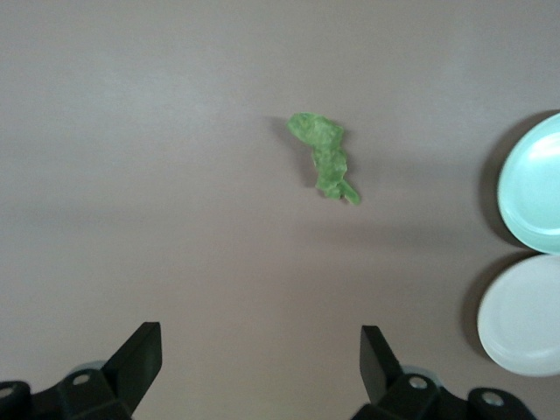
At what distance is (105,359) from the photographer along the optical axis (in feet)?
1.803

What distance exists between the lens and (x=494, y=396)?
9.5cm

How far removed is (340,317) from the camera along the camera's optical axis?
52.6 centimetres

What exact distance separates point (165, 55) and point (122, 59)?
59mm

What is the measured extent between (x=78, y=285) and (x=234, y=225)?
0.264 metres

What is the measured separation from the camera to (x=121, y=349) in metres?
0.127

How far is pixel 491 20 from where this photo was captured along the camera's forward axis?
0.428m

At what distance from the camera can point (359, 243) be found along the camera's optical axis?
49.9 cm

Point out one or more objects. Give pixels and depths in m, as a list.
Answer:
- wrinkly green lettuce (325, 157): 0.418 m

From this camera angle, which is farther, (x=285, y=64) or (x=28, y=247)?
(x=28, y=247)

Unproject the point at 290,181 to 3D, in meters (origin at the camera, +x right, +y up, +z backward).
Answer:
(0.010, 0.045, -0.479)

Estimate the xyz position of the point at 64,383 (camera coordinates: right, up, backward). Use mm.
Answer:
(-69, -53, -105)

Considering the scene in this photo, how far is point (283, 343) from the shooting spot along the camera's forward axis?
53.8 cm

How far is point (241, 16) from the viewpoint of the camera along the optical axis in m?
0.431

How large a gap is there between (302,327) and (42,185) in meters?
0.439

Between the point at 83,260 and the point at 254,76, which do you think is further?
the point at 83,260

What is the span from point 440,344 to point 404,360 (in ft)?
0.203

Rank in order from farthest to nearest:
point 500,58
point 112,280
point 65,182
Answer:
point 112,280, point 65,182, point 500,58
